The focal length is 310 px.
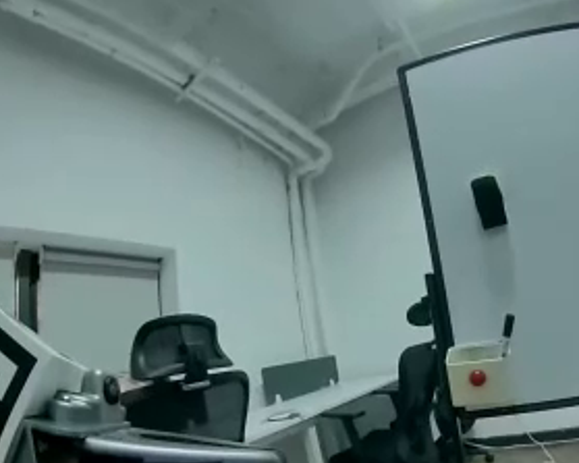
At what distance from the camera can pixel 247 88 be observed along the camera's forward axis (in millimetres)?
2423

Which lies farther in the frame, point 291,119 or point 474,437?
point 291,119

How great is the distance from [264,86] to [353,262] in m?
1.774

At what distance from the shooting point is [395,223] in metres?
2.635

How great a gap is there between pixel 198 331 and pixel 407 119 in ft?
2.938

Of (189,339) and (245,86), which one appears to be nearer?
(189,339)

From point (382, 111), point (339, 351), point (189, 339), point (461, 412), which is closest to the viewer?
point (461, 412)

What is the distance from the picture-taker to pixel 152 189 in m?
2.162

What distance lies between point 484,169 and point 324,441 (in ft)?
7.638

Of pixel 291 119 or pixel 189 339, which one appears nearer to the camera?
pixel 189 339

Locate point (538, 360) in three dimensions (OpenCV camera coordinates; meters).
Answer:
(0.456, 0.225, 0.426)

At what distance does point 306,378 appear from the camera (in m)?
2.251

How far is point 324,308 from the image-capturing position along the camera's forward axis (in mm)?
2861

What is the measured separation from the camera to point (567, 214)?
46.6 cm

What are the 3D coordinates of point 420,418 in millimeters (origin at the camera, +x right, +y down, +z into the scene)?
(574, 886, 1234)

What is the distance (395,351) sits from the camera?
2347 mm

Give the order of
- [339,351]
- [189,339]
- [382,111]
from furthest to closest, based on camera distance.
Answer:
[382,111], [339,351], [189,339]

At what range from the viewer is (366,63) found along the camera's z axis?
2808mm

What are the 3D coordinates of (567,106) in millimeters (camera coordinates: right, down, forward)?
(550, -325, 519)

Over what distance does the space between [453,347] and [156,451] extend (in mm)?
542

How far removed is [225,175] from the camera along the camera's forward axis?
2.655 m

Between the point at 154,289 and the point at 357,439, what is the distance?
1.534 meters

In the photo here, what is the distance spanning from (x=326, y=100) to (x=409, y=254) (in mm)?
1694
